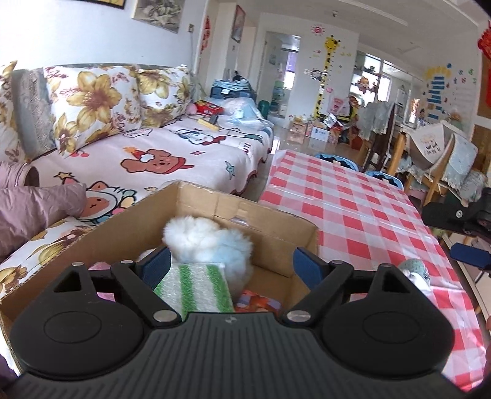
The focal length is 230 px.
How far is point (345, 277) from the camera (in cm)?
8.1
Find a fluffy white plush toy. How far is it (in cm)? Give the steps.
Pixel: (193, 240)
Endpoints: (169, 220), (251, 275)
Span in pixels = √((251 - 169)² + (275 - 220)²) = 99 px
Physical span ≈ 11.9 cm
Depth = focal length × physical span / span in pixels = 230 × 11.9 / 99 = 27.6 cm
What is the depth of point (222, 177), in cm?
81.6
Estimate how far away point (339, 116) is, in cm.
346.7
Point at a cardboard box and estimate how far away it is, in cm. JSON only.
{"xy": [132, 232], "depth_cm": 23.6}
